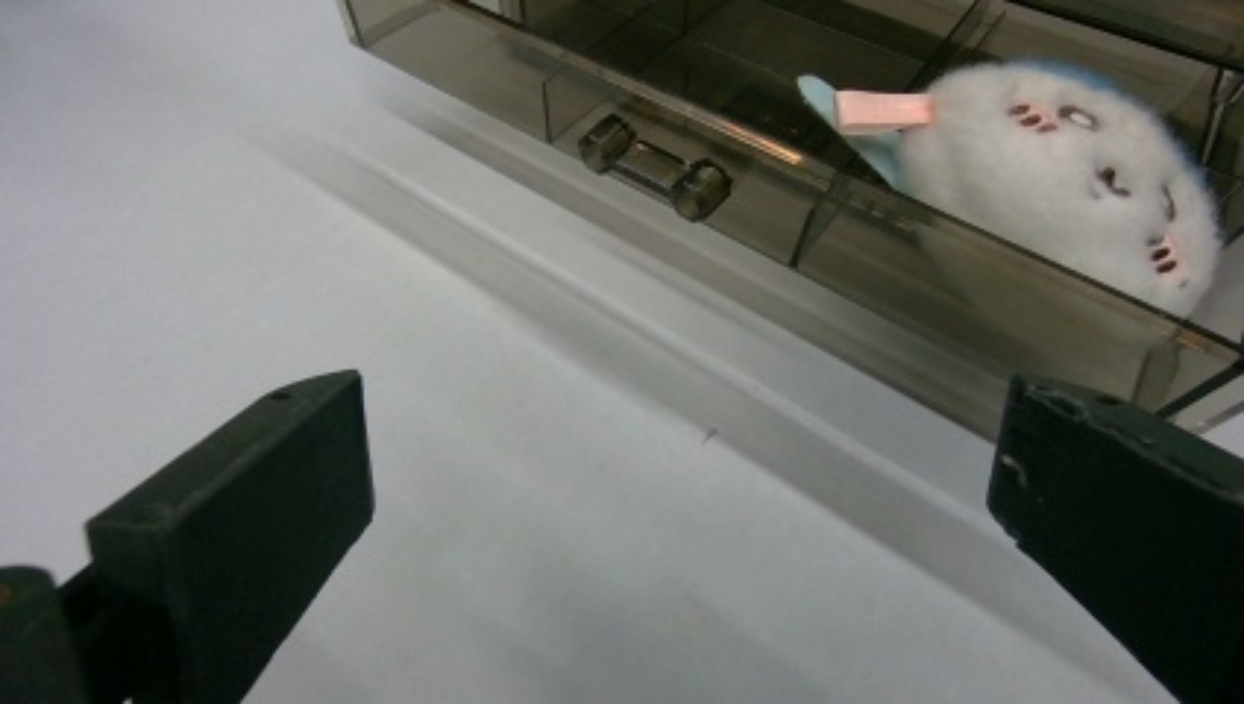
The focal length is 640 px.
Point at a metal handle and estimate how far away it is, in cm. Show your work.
Location: (688, 183)
Opposite edges: (589, 136), (720, 201)
Size in the image = sqrt((720 - 589)^2 + (201 - 136)^2) = 146 px
Actual size: about 3.3 cm
Distance from the camera = focal length * actual size / size in the image = 640 * 3.3 / 146 = 14.5 cm
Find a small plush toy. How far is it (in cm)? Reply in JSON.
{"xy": [1022, 148], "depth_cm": 11.1}
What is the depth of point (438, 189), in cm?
20.2
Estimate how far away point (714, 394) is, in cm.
16.2
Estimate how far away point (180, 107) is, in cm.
22.0
